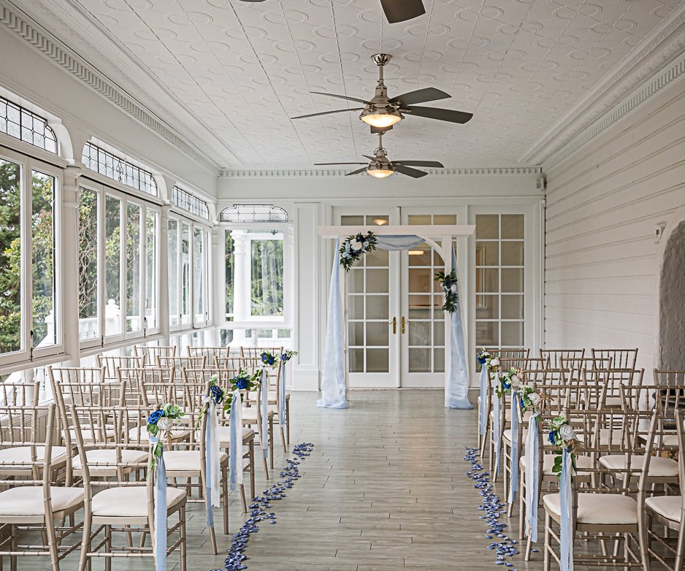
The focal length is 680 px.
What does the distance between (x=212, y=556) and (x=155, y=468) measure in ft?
3.45

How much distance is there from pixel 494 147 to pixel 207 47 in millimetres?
5235

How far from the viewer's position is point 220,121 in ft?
27.7

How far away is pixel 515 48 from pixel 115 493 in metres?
4.69

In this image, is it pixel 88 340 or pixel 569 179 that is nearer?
pixel 88 340

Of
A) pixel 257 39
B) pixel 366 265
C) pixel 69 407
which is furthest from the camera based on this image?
pixel 366 265

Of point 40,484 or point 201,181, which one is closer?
point 40,484

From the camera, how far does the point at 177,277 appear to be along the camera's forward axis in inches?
386

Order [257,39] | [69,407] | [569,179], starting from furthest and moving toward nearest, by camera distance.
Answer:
1. [569,179]
2. [257,39]
3. [69,407]

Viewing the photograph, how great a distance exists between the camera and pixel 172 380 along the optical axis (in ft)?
15.6

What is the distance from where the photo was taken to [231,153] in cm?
1039

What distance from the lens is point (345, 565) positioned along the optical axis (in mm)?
3963

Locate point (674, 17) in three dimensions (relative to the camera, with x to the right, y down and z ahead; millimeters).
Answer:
(2508, -2026, 5135)

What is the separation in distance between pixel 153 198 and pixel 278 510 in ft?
16.1

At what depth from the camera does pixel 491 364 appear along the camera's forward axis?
19.6ft

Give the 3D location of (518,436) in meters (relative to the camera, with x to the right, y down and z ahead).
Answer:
(1.20, 1.02, 4.58)

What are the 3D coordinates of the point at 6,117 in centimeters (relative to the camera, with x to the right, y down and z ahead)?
(-258, -129, 532)

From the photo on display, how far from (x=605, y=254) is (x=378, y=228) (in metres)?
3.10

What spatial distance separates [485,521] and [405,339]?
6.82 metres

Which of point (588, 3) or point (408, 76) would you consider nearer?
point (588, 3)

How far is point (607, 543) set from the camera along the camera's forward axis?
4.14 metres

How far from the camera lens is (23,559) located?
4.15 metres

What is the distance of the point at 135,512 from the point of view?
3391 millimetres
